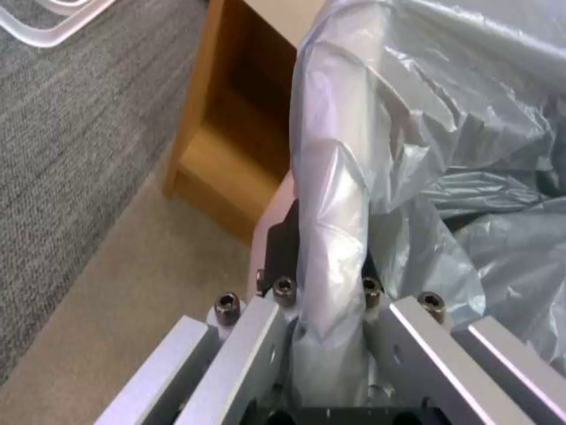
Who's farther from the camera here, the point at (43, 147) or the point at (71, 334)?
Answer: point at (43, 147)
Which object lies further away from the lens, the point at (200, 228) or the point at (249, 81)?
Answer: point at (249, 81)
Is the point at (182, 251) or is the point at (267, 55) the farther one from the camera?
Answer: point at (267, 55)
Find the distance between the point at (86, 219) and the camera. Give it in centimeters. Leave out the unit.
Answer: 38.8
